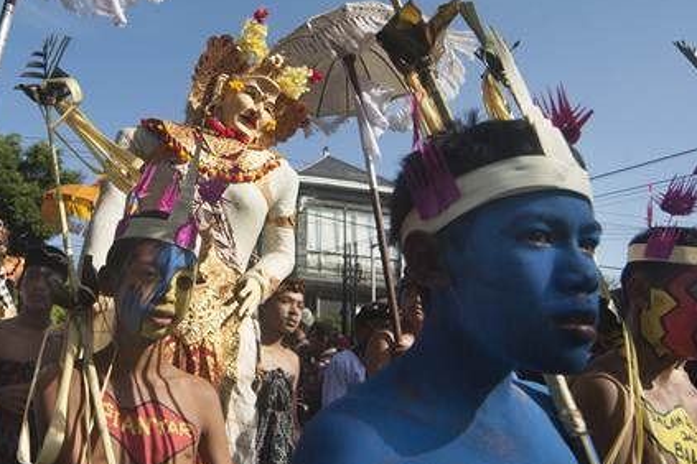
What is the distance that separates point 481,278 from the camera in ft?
4.83

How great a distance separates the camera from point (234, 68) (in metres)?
4.00

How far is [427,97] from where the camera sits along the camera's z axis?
1.81 metres

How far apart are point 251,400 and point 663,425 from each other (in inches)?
67.1

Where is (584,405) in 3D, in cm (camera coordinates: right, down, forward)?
(71, 52, 250)

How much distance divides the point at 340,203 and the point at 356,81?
31.5 m

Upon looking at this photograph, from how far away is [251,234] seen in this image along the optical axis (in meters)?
3.84

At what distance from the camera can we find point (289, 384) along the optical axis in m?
5.85

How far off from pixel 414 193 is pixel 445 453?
0.51 m

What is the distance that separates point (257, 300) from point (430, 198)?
2.01 metres

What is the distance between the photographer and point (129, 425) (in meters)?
2.35

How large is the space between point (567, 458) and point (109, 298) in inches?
68.7

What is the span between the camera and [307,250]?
35.2m

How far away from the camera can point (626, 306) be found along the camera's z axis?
3.15m

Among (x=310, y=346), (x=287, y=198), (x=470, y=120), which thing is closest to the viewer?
(x=470, y=120)

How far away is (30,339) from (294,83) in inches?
70.5

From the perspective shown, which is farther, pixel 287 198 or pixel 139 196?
pixel 287 198

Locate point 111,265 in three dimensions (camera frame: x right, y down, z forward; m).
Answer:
(-0.75, 0.11, 2.54)

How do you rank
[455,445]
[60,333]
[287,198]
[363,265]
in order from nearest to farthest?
[455,445]
[60,333]
[287,198]
[363,265]

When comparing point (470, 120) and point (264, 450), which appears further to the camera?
point (264, 450)

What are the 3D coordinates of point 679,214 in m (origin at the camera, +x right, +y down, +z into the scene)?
(1.14, -0.06, 2.91)

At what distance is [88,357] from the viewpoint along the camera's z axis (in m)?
2.17

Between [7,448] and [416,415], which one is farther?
[7,448]
